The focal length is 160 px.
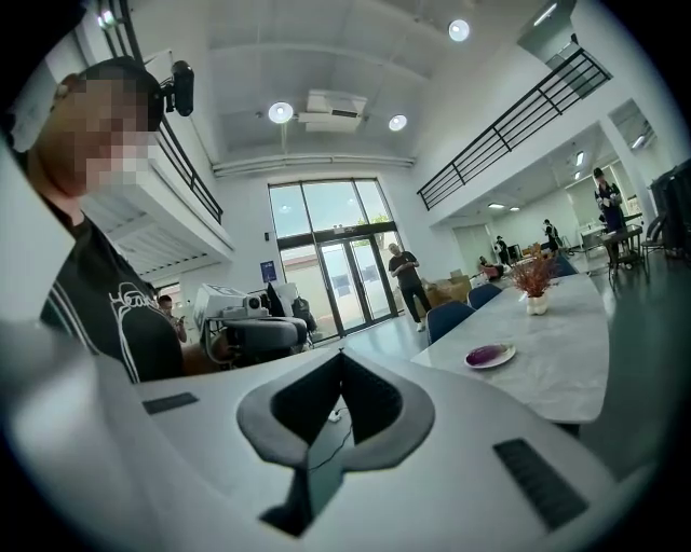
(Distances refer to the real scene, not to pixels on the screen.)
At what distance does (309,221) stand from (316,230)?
1.062 ft

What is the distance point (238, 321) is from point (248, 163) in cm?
494.5

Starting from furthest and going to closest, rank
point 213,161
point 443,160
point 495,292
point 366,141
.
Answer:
point 366,141
point 443,160
point 213,161
point 495,292

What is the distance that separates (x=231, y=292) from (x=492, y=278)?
292.28 inches

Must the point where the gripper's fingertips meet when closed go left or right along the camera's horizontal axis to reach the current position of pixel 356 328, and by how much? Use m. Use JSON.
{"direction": "right", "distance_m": 0.362}

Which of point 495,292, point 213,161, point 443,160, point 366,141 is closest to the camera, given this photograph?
point 495,292

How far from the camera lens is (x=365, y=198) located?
492.3 cm

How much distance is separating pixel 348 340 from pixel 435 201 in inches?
195.80

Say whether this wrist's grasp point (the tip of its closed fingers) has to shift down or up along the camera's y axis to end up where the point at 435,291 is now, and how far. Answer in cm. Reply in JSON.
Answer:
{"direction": "down", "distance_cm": 41.8}

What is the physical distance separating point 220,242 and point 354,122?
4350 millimetres

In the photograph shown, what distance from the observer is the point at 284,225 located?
13.359ft

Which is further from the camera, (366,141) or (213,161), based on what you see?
(366,141)

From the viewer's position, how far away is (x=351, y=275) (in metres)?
4.370

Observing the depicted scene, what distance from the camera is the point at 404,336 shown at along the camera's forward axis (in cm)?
295.8

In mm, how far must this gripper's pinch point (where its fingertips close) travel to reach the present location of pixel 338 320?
4125

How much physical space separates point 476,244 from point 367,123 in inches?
228.50

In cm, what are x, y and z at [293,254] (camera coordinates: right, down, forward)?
(-128.4, -43.3, 405.2)

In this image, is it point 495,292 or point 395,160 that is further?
point 395,160

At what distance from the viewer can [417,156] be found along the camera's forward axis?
15.263ft

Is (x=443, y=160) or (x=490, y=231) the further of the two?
(x=490, y=231)

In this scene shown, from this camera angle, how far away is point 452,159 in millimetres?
3535

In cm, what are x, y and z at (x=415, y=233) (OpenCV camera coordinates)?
(226.1, -121.5, 481.7)

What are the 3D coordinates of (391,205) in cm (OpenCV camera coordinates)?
(154.9, -214.9, 492.5)

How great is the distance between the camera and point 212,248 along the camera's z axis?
238.1cm

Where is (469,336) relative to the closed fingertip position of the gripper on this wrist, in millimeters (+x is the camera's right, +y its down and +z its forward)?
(572, 240, 490)

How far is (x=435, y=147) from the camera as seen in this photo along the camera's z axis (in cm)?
387.0

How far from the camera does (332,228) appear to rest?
174.51 inches
